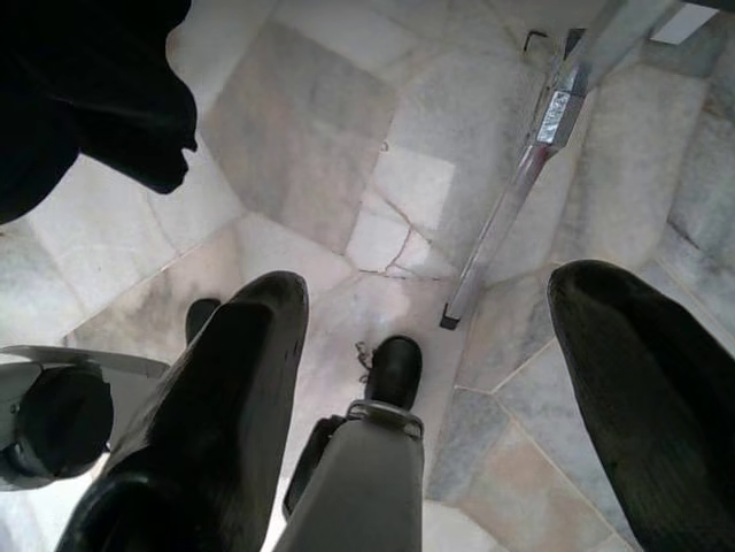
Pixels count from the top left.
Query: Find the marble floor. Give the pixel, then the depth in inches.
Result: [322, 151], 26.5 inches
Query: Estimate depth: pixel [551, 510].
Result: Pixel [551, 510] appears at a camera distance of 25.3 inches.
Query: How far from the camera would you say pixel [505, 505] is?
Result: The distance from the camera to pixel [505, 505] is 25.7 inches.
